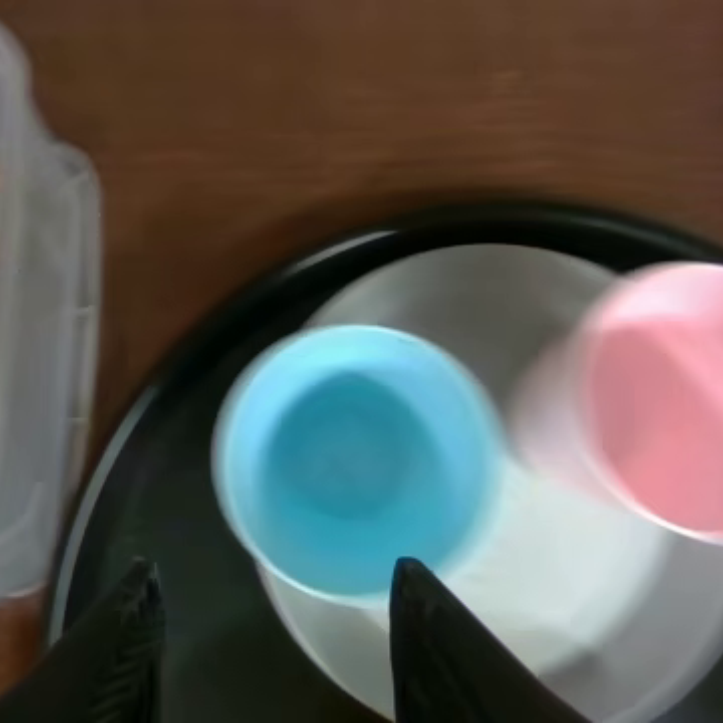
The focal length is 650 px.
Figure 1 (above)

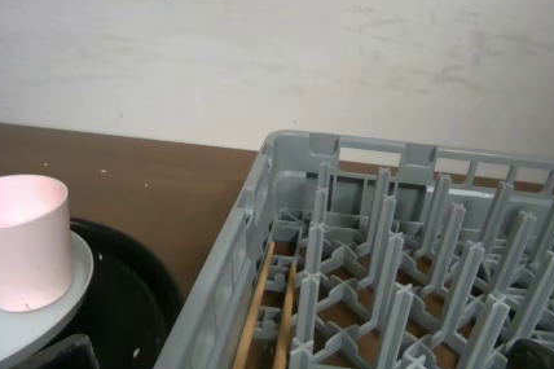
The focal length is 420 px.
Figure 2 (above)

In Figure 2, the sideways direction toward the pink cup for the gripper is left.
